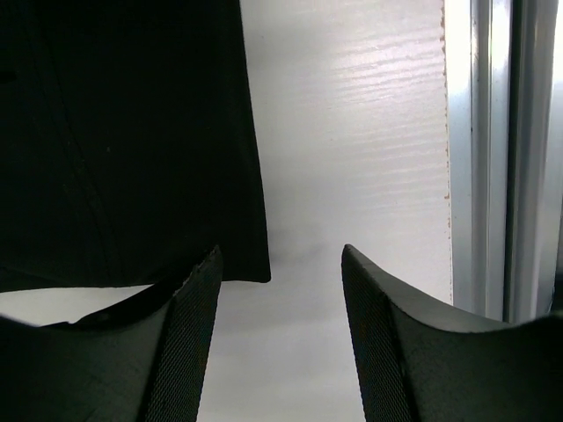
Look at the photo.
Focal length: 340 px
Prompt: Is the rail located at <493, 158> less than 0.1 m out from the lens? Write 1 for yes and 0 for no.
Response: 0

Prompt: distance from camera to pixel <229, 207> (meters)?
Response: 0.164 m.

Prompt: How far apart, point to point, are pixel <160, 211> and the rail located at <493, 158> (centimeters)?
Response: 16.5 cm.

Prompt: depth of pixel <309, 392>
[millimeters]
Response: 212 mm.

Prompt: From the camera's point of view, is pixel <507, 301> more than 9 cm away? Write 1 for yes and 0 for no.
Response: 1

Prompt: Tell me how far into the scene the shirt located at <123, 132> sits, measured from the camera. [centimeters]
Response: 15.3 cm.

